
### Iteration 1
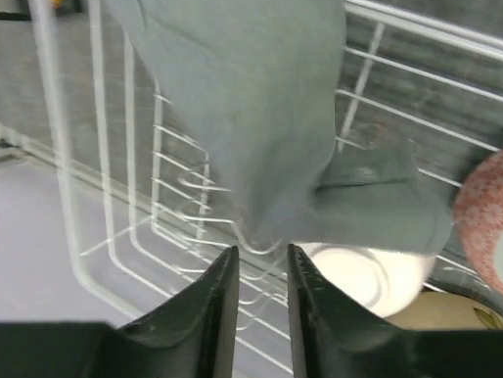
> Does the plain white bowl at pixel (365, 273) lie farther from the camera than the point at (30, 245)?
No

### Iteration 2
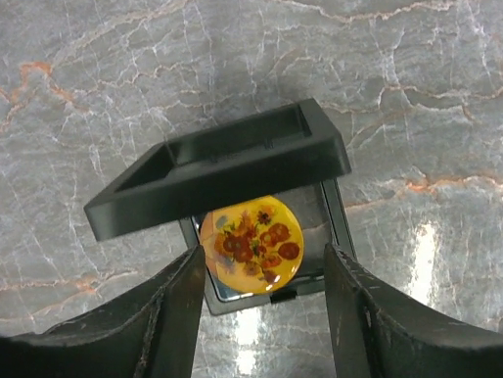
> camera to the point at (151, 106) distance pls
16.9 cm
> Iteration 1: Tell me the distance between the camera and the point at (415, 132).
26.8 cm

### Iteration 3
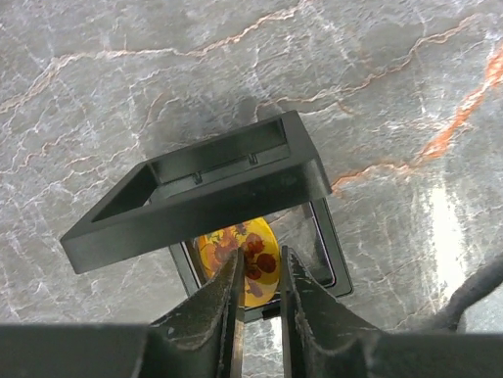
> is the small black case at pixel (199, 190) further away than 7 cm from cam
Yes
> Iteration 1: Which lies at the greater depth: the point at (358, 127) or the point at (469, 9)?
The point at (358, 127)

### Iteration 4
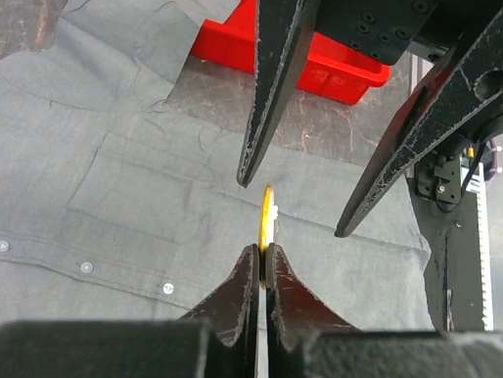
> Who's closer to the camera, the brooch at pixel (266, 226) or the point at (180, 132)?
The brooch at pixel (266, 226)

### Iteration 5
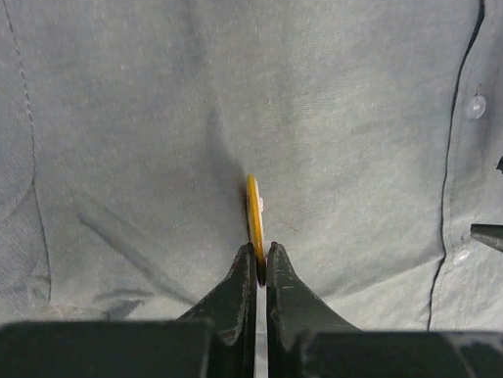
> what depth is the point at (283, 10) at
14.4 cm
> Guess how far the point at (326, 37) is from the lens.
15.3 cm
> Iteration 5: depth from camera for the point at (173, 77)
14.0 cm
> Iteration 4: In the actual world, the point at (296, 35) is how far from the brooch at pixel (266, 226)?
6.8 cm
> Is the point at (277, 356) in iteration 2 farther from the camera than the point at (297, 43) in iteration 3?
Yes
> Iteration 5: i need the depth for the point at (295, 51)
15.1 cm
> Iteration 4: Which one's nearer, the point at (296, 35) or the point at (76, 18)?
The point at (296, 35)
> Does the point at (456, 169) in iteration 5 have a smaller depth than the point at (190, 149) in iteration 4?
Yes
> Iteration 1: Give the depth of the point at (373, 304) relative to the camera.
26.4 cm
